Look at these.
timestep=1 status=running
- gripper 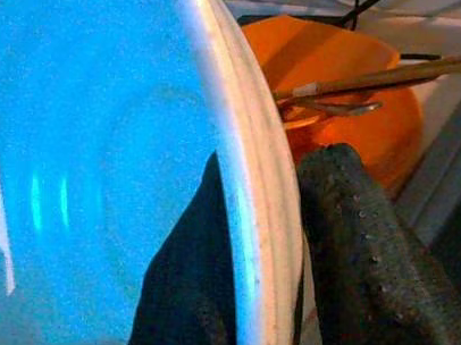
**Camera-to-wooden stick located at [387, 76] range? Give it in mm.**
about 268 mm

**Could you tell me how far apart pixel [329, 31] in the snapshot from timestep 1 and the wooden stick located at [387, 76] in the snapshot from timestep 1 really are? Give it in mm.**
about 129 mm

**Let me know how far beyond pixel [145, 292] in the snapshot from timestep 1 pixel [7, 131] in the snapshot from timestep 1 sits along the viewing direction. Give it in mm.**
about 101 mm

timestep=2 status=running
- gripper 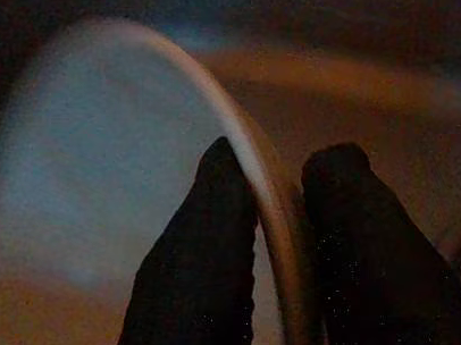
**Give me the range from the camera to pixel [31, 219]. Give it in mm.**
about 166 mm

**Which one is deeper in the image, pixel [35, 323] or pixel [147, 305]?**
pixel [35, 323]

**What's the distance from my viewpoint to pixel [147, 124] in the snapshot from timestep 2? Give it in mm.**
about 134 mm

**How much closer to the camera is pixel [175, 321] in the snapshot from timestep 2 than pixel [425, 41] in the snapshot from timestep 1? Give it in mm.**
359 mm

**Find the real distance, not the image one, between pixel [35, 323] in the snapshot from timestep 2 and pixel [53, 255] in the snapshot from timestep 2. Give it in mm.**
about 24 mm

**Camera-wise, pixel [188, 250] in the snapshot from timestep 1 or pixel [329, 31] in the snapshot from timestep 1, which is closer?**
pixel [188, 250] in the snapshot from timestep 1

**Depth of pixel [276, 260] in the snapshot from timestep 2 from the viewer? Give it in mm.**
about 76 mm

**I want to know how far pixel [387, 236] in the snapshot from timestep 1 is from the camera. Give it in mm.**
about 68 mm

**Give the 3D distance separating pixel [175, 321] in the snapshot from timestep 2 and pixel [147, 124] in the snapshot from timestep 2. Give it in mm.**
about 83 mm

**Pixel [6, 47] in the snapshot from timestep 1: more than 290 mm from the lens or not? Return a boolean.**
false

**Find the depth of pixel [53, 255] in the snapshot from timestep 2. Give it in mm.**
about 162 mm

